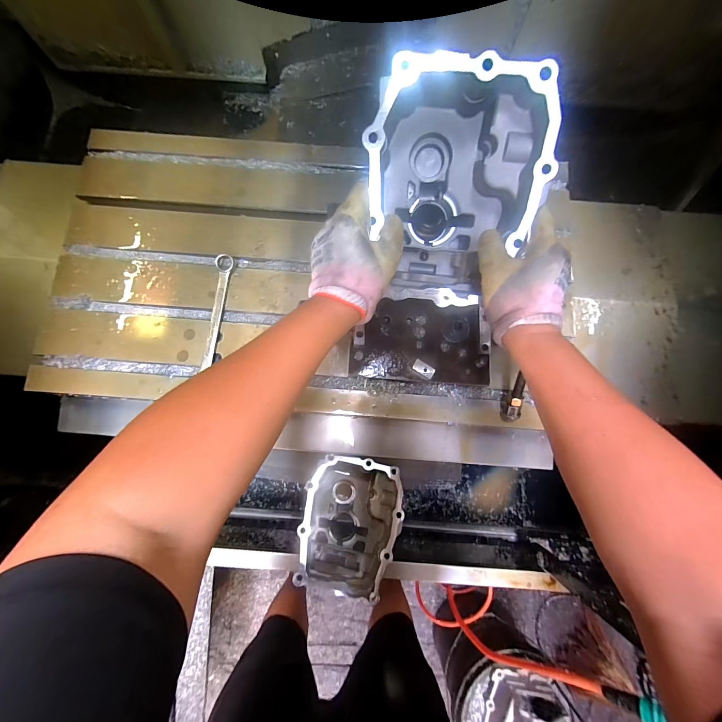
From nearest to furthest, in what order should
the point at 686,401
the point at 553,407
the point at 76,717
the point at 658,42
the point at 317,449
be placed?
the point at 76,717 → the point at 553,407 → the point at 317,449 → the point at 686,401 → the point at 658,42

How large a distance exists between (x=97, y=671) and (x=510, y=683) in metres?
1.019

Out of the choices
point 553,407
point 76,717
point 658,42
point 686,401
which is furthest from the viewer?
point 658,42

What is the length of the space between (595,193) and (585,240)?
0.721 meters

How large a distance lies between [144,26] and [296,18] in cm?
48.2

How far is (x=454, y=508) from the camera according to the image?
951 millimetres

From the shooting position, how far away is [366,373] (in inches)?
21.87

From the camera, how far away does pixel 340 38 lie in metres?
0.982

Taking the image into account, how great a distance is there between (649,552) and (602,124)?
1.362m

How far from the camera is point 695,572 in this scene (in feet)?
0.686

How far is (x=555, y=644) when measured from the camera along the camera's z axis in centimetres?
113.1

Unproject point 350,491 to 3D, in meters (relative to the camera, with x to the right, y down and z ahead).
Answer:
(-0.023, 0.292, 0.708)

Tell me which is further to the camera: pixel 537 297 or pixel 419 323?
pixel 419 323

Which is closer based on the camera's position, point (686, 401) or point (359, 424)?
point (359, 424)

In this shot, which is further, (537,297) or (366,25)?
(366,25)

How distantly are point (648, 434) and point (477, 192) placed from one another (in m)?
0.318

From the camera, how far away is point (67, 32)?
1.012m

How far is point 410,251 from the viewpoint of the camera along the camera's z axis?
1.570 ft

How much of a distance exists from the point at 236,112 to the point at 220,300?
3.249 feet

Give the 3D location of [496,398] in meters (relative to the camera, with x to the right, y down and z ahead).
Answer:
(0.247, 0.068, 0.578)

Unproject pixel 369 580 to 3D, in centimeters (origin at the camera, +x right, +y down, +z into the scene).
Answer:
(1.4, 39.5, 57.1)

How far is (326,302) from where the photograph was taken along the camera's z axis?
0.310 meters

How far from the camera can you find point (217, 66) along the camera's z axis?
1078 mm
